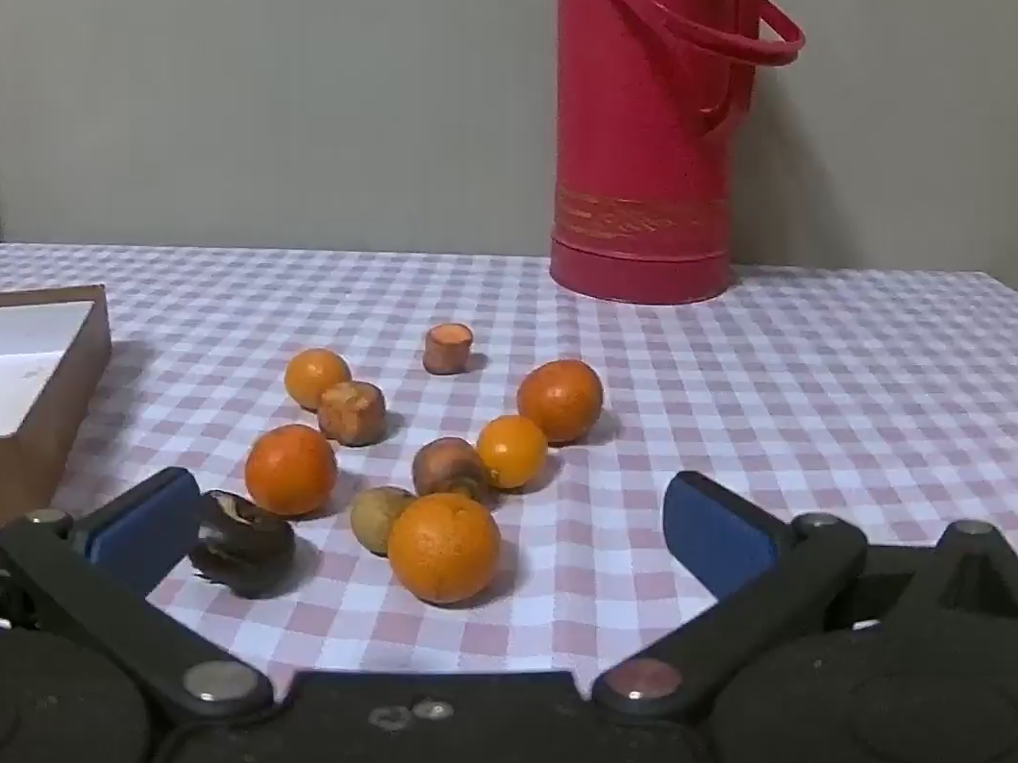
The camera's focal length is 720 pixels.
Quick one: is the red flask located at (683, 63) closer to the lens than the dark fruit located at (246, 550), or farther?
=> farther
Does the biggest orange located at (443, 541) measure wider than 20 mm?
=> yes
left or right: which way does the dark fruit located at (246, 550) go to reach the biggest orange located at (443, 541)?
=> right
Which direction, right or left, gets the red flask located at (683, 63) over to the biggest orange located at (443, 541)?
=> left
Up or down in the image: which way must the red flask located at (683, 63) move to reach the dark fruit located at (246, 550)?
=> down
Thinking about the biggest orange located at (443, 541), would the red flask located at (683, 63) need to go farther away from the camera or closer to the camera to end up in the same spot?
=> closer
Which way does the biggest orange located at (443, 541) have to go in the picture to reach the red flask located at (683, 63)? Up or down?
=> up
